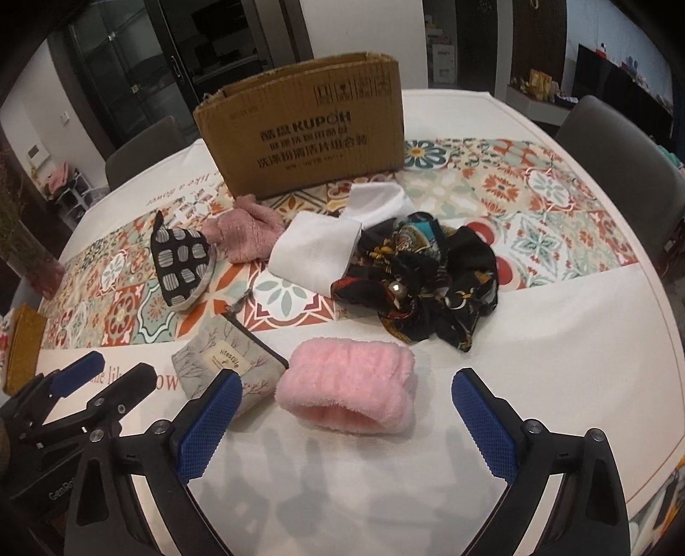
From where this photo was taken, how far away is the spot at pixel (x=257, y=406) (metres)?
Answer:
0.195 metres
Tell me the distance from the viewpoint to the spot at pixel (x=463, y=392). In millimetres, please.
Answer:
101 millimetres
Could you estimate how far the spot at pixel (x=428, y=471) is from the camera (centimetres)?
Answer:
15.3 centimetres
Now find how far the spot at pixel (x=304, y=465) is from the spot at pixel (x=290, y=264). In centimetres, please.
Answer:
17.8 centimetres
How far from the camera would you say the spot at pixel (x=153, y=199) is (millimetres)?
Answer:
430 millimetres
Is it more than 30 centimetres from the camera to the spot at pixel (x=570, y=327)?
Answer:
no
